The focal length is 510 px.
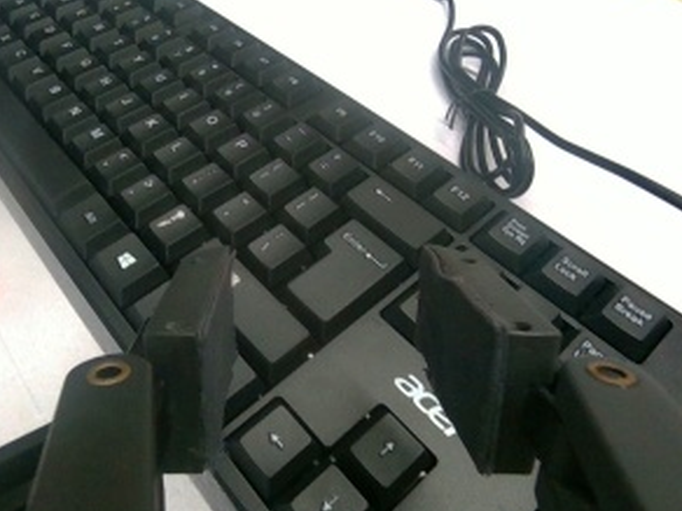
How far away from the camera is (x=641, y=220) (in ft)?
0.680

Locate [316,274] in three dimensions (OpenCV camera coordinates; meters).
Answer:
(-0.008, 0.006, 0.151)

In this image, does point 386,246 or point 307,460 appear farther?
point 386,246

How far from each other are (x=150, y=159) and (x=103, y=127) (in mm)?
26

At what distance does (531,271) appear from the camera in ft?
0.525

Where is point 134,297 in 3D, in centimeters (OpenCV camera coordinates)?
(-6.2, 1.3, 14.6)

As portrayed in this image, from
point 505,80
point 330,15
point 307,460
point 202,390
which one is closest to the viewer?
point 202,390

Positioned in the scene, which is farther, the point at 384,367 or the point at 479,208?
the point at 479,208

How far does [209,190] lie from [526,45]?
20.2cm

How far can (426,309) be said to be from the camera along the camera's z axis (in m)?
0.102

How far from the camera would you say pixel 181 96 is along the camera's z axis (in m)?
0.197

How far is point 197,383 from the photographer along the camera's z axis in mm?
72

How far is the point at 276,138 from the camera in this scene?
0.184m

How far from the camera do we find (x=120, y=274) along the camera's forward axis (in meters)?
0.147

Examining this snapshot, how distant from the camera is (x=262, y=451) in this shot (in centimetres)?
12.1

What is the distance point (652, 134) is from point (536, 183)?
2.76 inches

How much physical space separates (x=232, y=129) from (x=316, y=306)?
0.275 ft

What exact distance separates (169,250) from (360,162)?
3.00 inches

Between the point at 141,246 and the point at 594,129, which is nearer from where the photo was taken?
the point at 141,246

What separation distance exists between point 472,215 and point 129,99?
139 millimetres

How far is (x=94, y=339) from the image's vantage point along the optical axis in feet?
0.506

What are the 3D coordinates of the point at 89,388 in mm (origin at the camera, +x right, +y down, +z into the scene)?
(-33, 18, 63)

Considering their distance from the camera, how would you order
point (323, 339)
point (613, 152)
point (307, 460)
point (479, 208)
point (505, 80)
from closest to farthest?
point (307, 460) → point (323, 339) → point (479, 208) → point (613, 152) → point (505, 80)
